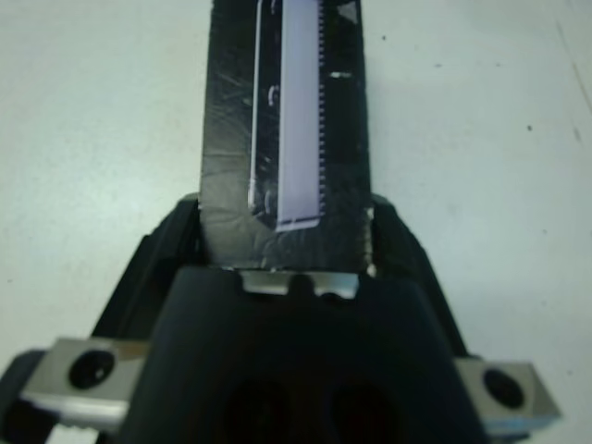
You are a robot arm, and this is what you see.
**Is the distance from the camera to the spot at pixel <221, 129> greater than the distance to the spot at pixel <413, 167>?**
no

**Who is nearer to the camera, the spot at pixel <533, 205> or the lid seen at <296, 112>?**
the lid seen at <296, 112>

**Give me the range from the camera to the spot at pixel <184, 148>.**
11.2 centimeters

**Q: distance between the spot at pixel <322, 127> and the spot at pixel <184, 148>?**
5.6 centimeters

**I'm checking: the spot at pixel <322, 127> further than 7 centimeters from the camera?**
yes

**What distance separates the spot at pixel <189, 142> from the camera?**
11.2 centimeters

